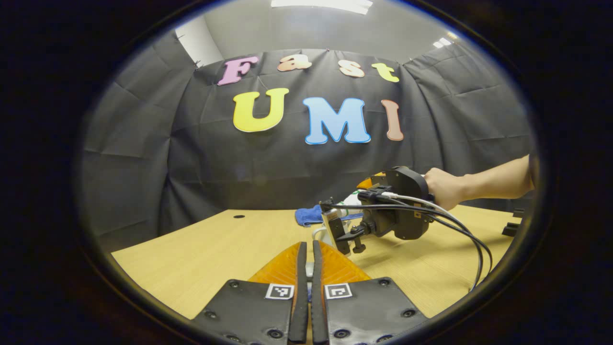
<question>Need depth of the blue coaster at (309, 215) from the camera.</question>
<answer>23.4 in</answer>
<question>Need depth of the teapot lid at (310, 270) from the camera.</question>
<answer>3.3 in</answer>
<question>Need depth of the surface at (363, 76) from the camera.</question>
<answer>31.1 in</answer>
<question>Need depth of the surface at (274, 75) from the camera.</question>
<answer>31.7 in</answer>
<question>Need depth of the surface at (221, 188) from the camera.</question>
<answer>30.6 in</answer>
